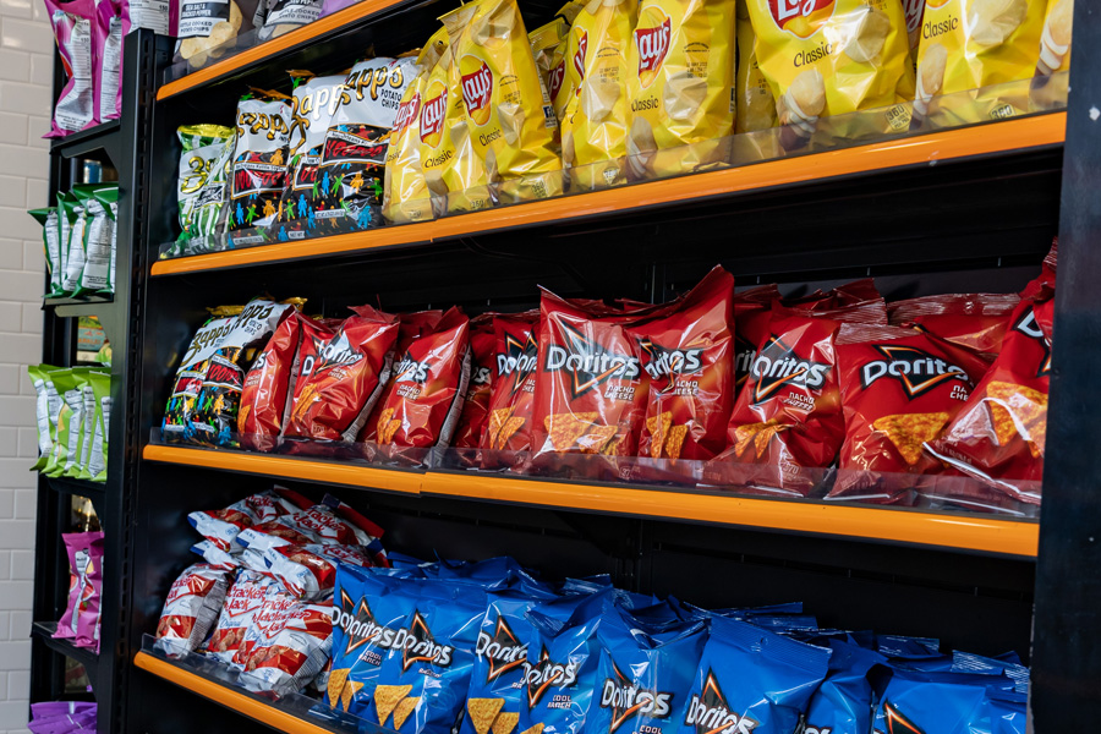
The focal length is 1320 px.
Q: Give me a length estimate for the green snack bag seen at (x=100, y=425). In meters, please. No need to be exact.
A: roughly 0.18 m
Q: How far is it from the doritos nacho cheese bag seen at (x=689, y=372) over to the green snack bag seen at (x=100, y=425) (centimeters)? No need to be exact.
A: roughly 121 cm
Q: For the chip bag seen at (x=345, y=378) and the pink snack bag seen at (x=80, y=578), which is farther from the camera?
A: the pink snack bag
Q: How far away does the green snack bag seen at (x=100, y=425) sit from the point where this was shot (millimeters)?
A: roughly 2227 mm
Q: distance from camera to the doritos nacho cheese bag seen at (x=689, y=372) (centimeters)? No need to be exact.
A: roughly 144 cm
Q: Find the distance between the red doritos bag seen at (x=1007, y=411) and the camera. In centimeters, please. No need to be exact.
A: roughly 121 cm
